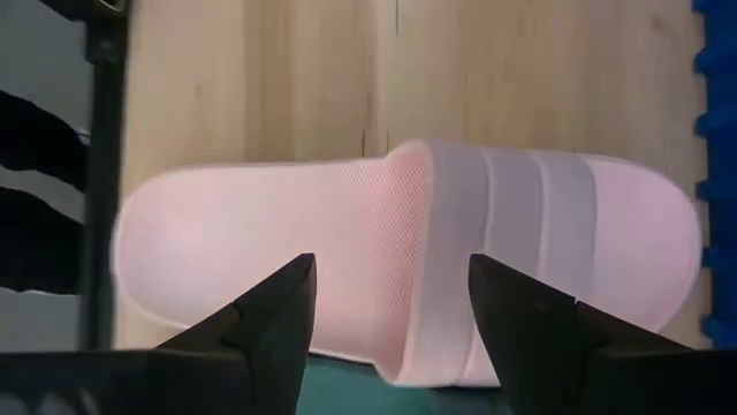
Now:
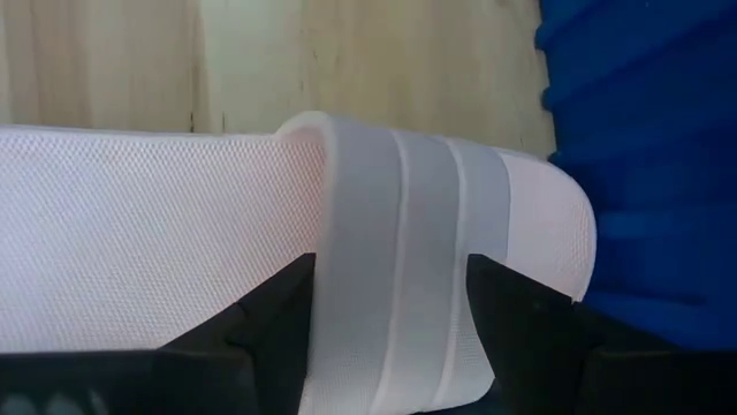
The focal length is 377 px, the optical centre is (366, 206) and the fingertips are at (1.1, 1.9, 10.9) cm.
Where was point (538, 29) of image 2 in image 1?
[699, 54]
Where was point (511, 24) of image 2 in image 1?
[667, 48]
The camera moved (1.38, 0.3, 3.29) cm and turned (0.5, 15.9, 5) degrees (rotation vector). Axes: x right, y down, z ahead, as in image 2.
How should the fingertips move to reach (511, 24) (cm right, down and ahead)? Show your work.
Match in image 1: (667, 48)
Lens distortion: small
With the camera's turn undone = (667, 48) rotated by (-0.5, -15.9, -5) degrees = (512, 57)
Parallax in y = 57 − 24 = 33 px
Pixels from centre = 57 − 206 = -149 px
Depth = (focal length × move down − pixels from centre × move ahead) / parallax = (377 × 0.3 − (-149) × 3.29) / 33 = (113.1 − (-490.21)) / 33 = 603.31 / 33 = 18.3 cm
Right of the camera ≈ 7.2 cm
Down from the camera ≈ -8.9 cm
From the fingertips = (right, down, depth) − fingertips = (7.2, -8.9, 18.3) − (1.1, 1.9, 10.9) = (6.1, -10.8, 7.4) cm
Is that point where the fingertips would close? no
